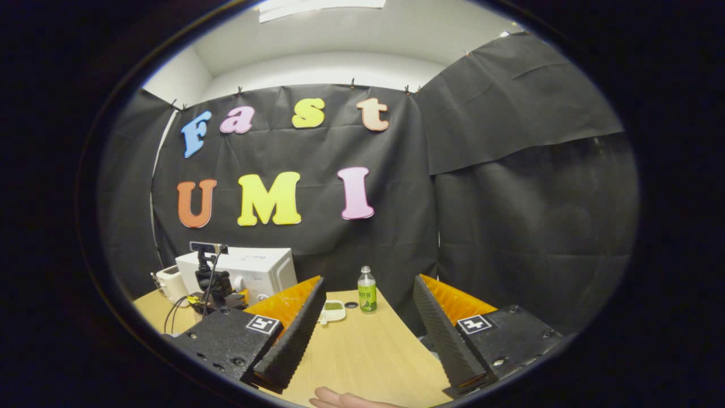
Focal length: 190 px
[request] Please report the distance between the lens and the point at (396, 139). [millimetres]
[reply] Looks like 970 mm.
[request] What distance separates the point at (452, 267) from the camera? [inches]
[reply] 32.7 in, roughly.
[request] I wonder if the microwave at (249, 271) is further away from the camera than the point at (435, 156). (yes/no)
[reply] no
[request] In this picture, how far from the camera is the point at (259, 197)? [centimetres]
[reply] Around 84.3 cm.
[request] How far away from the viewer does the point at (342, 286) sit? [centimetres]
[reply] Roughly 86.6 cm.
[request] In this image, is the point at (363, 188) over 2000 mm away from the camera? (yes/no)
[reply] no
